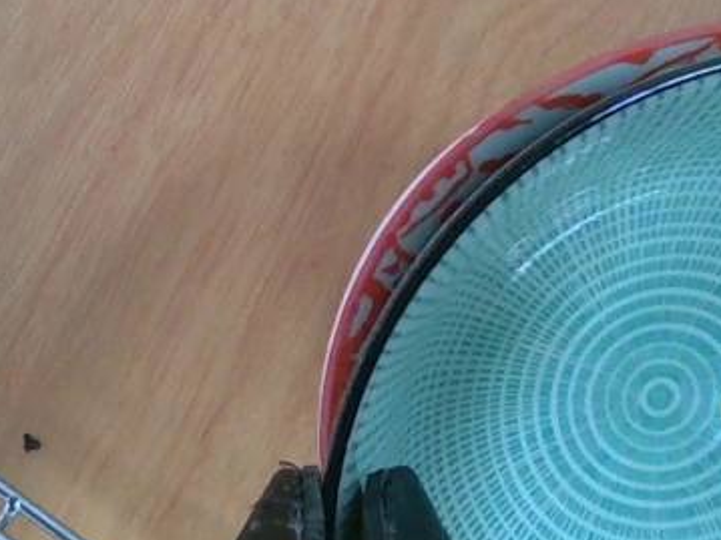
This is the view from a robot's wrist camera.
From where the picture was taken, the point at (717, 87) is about 9.7 cm away.
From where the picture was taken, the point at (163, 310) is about 21.4 cm away.
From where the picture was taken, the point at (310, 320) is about 21.2 cm away.
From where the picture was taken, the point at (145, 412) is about 21.4 cm away.
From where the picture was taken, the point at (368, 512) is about 8.0 cm away.
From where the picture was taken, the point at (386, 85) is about 21.2 cm away.
